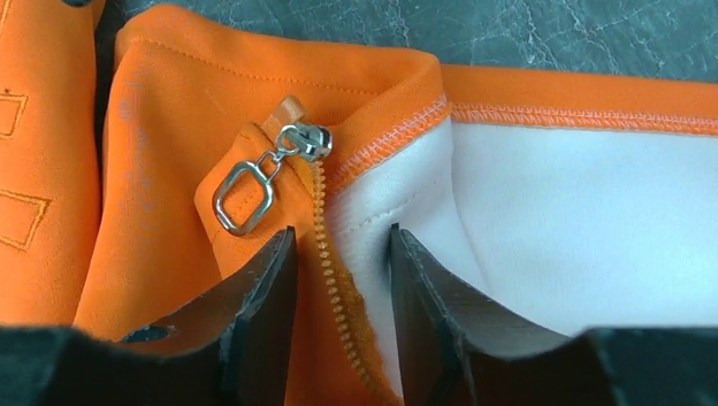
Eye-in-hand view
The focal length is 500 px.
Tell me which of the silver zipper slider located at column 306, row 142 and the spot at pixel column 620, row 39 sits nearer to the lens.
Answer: It's the silver zipper slider located at column 306, row 142.
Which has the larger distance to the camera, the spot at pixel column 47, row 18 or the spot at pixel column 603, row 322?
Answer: My answer is the spot at pixel column 603, row 322.
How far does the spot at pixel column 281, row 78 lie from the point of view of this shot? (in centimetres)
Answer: Maybe 18.0 cm.
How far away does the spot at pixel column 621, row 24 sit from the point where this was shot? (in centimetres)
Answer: Estimated at 19.4 cm.
